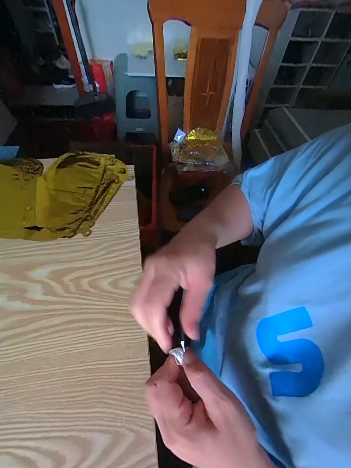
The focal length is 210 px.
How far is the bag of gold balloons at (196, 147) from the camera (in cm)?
92.3
